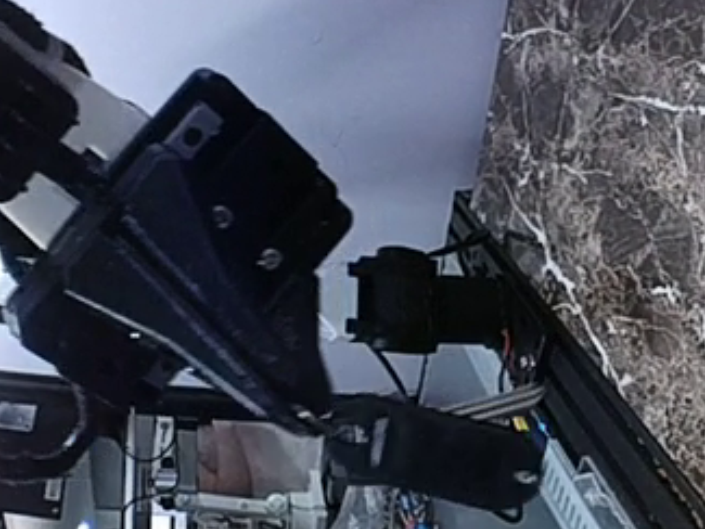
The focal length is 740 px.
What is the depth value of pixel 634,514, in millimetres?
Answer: Looks like 434 mm.
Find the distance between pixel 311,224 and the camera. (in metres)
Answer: Estimated at 0.233 m.
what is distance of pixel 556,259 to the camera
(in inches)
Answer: Pixel 556,259 sits about 22.8 in away.
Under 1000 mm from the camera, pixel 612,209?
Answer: Yes.
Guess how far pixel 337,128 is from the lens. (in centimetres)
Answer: Estimated at 80.2 cm.
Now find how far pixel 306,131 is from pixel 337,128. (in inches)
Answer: I get 1.3 in.
